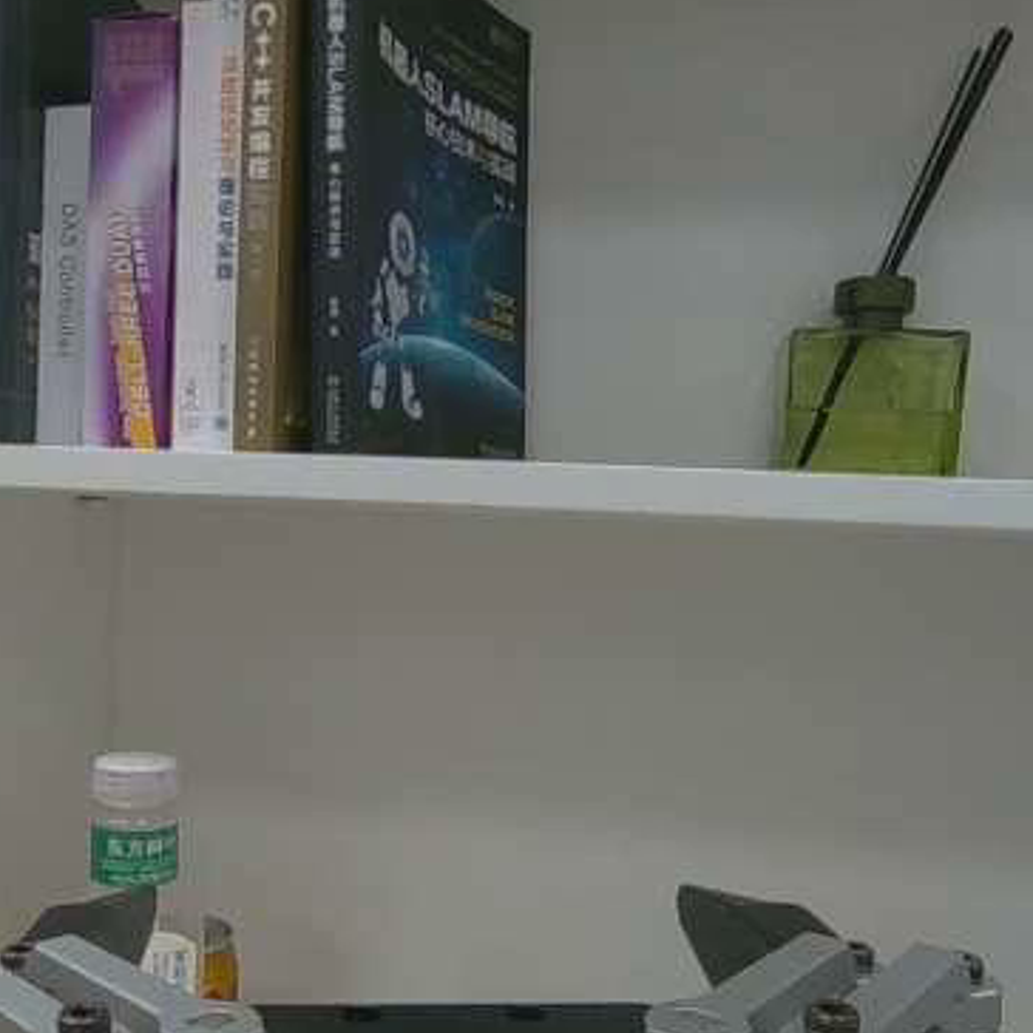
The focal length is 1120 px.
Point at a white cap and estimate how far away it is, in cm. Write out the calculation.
Position in the image: (126, 779)
Edge pixels: (92, 780), (177, 780)
Size in the image = 177 - 92 = 85 px
Actual size ~ 3.8 cm
Depth = focal length * actual size / size in the image = 1120 * 3.8 / 85 = 50.1 cm
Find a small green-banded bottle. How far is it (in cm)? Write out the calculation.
Position in the image: (872, 381)
Edge pixels: (789, 367), (962, 383)
Size in the image = sqrt((962 - 789)**2 + (383 - 367)**2) = 174 px
Actual size ~ 8.7 cm
Depth = focal length * actual size / size in the image = 1120 * 8.7 / 174 = 56.0 cm
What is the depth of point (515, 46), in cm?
61.8
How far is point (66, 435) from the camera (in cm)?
54.8
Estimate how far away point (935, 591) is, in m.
0.632
